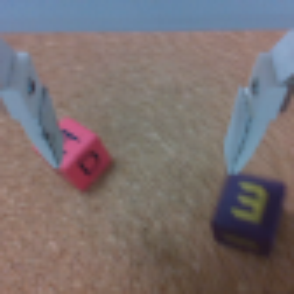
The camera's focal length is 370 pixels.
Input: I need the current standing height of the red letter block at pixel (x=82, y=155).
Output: I'd say 3.5 cm.
